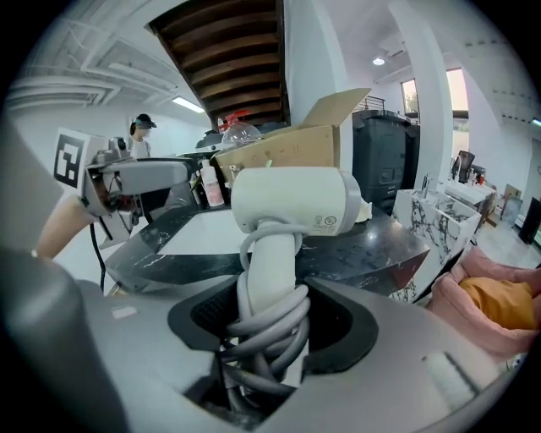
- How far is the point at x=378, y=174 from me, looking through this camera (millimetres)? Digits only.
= 779
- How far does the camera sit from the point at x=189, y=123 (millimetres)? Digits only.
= 2668
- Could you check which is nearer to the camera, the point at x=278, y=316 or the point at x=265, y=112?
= point at x=278, y=316
